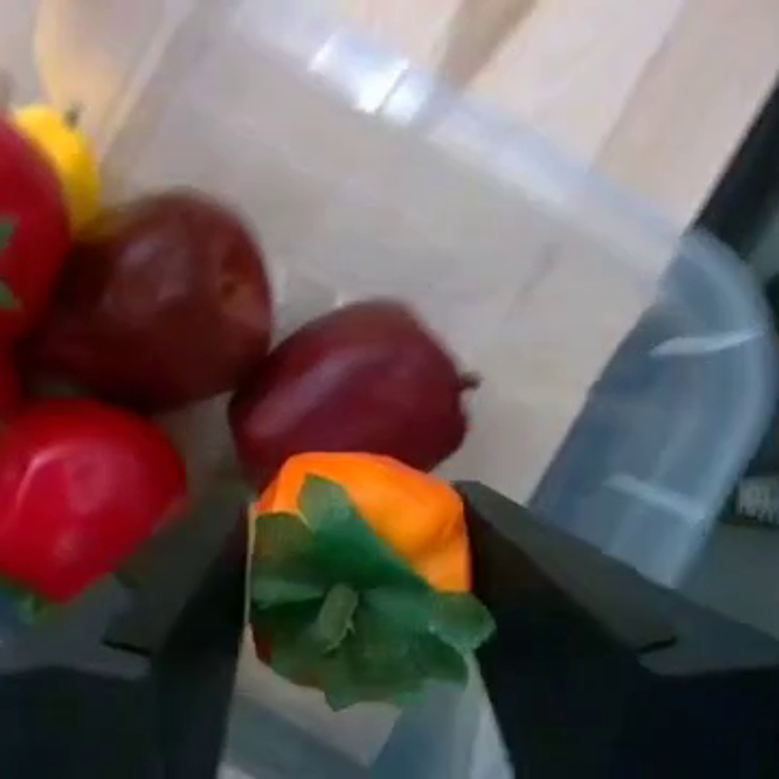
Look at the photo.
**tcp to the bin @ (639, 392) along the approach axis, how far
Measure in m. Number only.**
0.207

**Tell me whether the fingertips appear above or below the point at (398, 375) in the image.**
below

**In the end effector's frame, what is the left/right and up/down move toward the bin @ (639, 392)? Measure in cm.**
14.8 to the right; 5.3 down

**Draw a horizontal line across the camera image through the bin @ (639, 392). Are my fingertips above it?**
no

